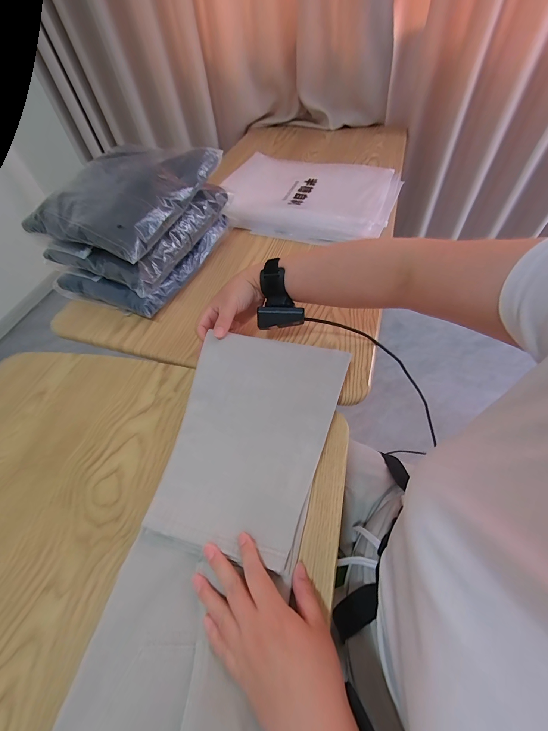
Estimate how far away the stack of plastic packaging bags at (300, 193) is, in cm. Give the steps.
Edges: (220, 186), (393, 206)
Physical size ≈ 43.5 cm
Apparent size = sqrt((393 - 220)^2 + (206 - 186)^2) = 174 px
Focal length ≈ 280 px
Distance = focal length * physical size / apparent size = 280 * 43.5 / 174 = 70.0 cm
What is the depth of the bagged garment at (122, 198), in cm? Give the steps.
Edges: (23, 227), (221, 152)
Physical size ≈ 36.3 cm
Apparent size = sqrt((221 - 23)^2 + (227 - 152)^2) = 212 px
Distance = focal length * physical size / apparent size = 280 * 36.3 / 212 = 47.9 cm
